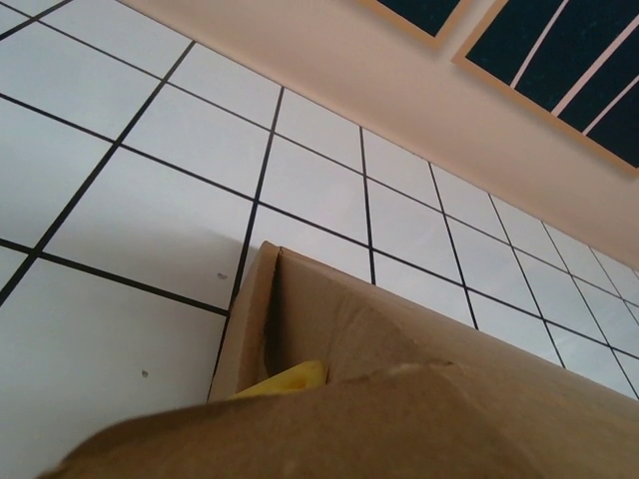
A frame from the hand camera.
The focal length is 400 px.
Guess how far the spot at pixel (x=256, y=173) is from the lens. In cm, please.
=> It's roughly 31.2 cm from the lens.
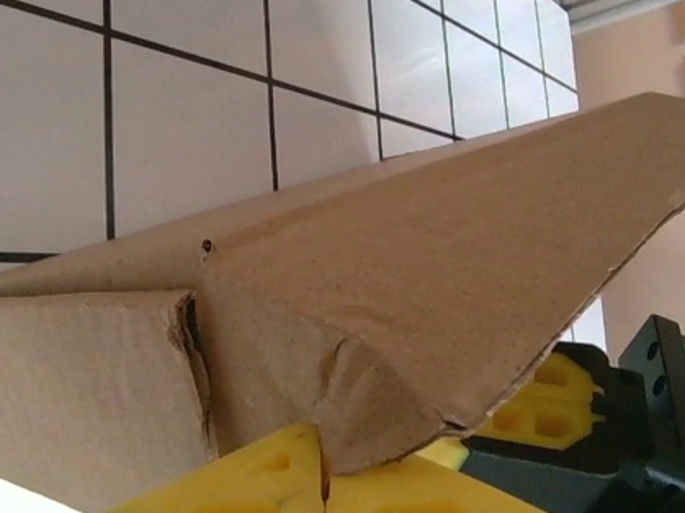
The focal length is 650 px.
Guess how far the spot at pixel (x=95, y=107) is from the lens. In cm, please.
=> It's roughly 26.5 cm from the lens.
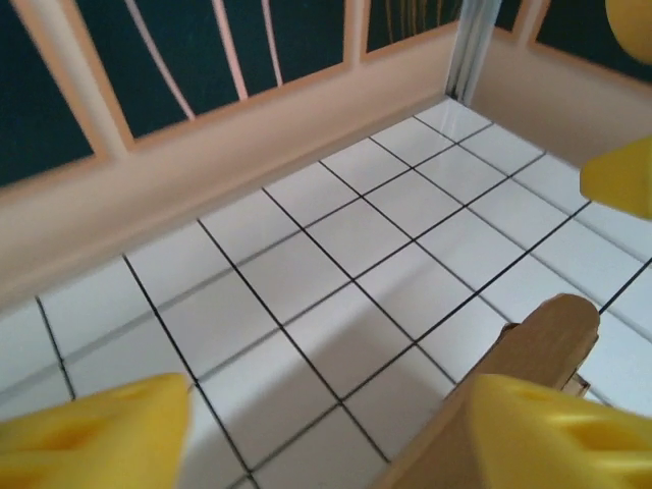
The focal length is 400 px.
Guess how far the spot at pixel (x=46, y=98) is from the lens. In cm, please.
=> It's roughly 37.7 cm from the lens.
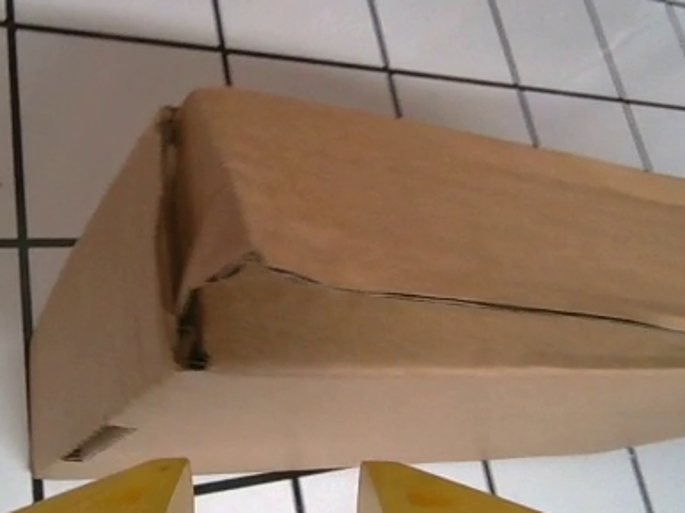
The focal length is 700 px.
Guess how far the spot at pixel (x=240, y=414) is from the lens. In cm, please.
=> It's roughly 15.8 cm from the lens.
